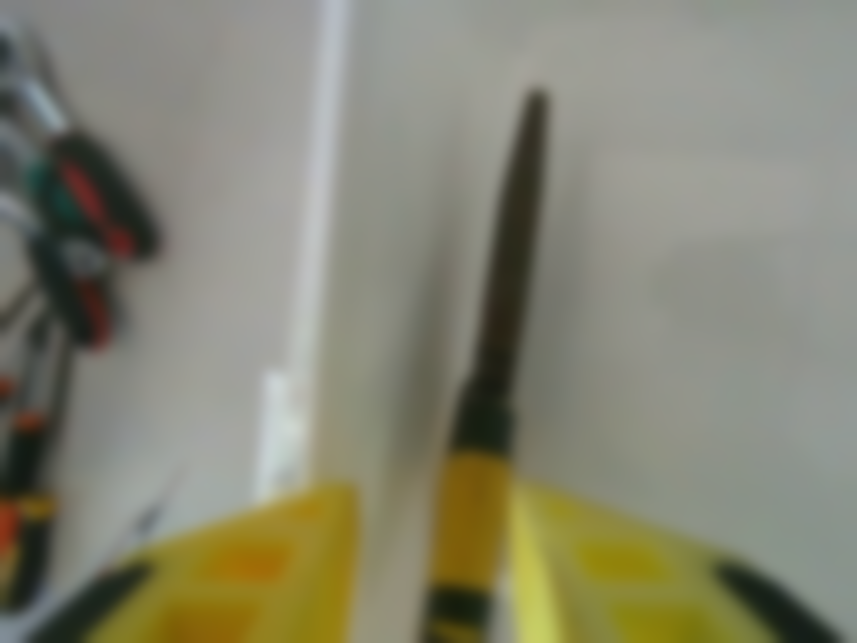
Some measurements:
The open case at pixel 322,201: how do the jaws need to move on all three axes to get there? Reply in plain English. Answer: I'd say 19 mm left, 51 mm up and 18 mm forward.
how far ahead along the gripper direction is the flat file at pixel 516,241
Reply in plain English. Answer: Estimated 38 mm.
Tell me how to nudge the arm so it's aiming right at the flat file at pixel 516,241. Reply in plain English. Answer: About 17 mm right and 38 mm up.
